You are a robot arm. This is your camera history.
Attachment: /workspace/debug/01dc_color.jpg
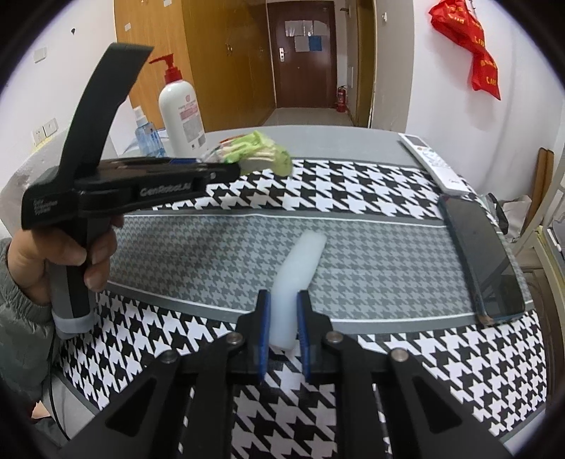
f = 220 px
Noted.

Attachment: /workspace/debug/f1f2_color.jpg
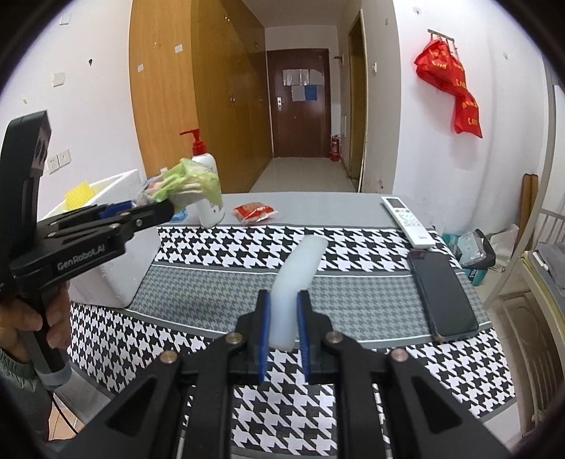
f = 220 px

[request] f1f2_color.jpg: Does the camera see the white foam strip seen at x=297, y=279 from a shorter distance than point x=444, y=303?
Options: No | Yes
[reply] Yes
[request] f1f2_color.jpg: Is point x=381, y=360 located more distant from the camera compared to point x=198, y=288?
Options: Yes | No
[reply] No
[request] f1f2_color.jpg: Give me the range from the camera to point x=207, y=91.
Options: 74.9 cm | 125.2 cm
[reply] 125.2 cm
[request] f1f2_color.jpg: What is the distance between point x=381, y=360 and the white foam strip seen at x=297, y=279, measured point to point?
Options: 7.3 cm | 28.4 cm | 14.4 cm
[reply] 7.3 cm
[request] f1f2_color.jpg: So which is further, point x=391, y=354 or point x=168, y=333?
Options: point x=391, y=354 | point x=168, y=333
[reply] point x=168, y=333
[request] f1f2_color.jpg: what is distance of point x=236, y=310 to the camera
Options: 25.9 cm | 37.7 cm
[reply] 25.9 cm
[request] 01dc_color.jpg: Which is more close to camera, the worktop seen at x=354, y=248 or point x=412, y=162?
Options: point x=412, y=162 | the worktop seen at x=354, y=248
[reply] the worktop seen at x=354, y=248
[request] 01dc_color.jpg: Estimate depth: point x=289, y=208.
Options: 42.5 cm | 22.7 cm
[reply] 22.7 cm
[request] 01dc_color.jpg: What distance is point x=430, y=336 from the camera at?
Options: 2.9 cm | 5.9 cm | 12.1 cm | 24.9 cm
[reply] 12.1 cm
